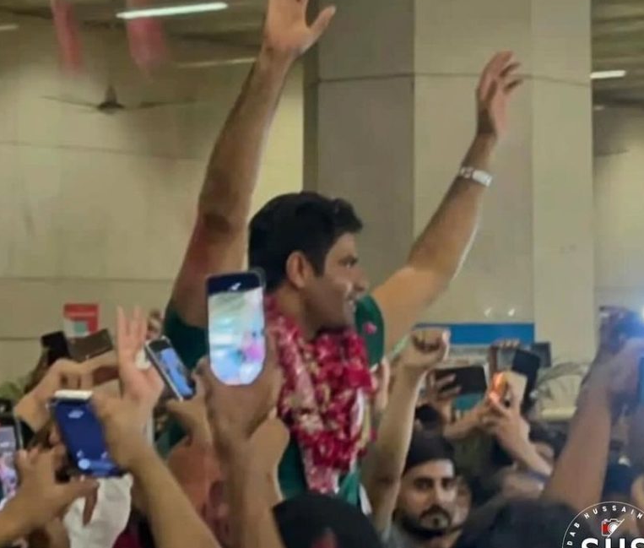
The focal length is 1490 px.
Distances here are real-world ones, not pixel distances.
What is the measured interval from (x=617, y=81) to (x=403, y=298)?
1324 cm

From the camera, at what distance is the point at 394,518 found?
305 centimetres

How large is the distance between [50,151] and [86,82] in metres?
0.73

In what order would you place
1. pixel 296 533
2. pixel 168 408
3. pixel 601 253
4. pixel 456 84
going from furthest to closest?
pixel 601 253
pixel 456 84
pixel 168 408
pixel 296 533

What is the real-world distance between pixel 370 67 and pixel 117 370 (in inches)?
125

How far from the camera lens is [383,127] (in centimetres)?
535

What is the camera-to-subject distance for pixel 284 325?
230 centimetres

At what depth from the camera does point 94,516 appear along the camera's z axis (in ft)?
7.38

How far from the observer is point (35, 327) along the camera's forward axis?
12630mm

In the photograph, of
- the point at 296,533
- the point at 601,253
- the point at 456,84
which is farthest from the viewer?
the point at 601,253

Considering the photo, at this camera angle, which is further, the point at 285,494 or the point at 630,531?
the point at 285,494

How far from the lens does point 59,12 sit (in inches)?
497

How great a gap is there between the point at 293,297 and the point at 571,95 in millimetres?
3358

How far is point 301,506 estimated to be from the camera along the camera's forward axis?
1.61 m

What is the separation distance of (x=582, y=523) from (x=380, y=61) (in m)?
3.86

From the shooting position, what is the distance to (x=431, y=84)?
17.4ft

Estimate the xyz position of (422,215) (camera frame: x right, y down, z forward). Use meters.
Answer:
(0.36, -0.21, 5.29)

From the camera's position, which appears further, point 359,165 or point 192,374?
point 359,165

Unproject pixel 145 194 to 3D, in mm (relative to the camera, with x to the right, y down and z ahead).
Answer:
(-1602, -721, 13510)

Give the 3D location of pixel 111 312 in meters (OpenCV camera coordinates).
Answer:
(-1.84, 0.34, 13.08)

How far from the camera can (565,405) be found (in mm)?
5295

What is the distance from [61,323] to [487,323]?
7840 millimetres

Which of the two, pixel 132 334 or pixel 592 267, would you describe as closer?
pixel 132 334
